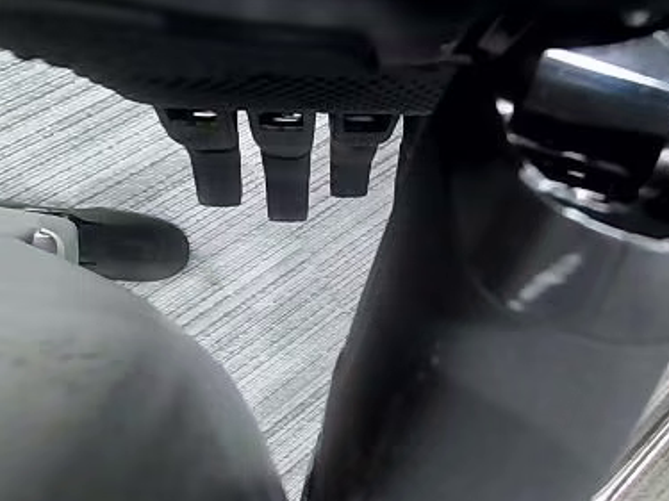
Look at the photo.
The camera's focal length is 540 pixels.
Is pixel 525,386 in excess of 10 centimeters from the lens? Yes or no?
Answer:
no
i need the depth for pixel 562,453
I need it in cm. Leave out the unit.
Answer:
7.0
I want the one farther from the camera, pixel 409,416 or pixel 173,455.
Answer:
pixel 173,455
What's the depth of pixel 172,462 in this frame, in cm? Leave out the unit.
Answer:
12.1
What distance is pixel 272,232 from the camera at, in cm? Leave out the unit.
Answer:
64.6
What's the depth to pixel 630,373, in cm? Leave out the unit.
Answer:
6.2
